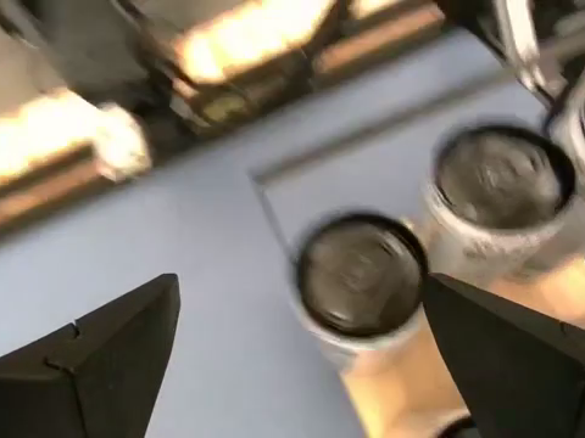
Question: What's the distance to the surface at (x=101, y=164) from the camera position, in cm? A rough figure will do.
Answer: Somewhere near 44 cm.

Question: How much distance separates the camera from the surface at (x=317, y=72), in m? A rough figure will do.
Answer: 0.46 m from the camera.

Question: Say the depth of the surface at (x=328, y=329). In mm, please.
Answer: Roughly 150 mm from the viewpoint.

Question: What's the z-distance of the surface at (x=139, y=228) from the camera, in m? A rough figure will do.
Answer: That's 0.42 m.

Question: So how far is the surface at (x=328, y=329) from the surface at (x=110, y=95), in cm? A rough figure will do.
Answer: Roughly 32 cm.

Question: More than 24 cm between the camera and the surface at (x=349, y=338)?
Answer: No

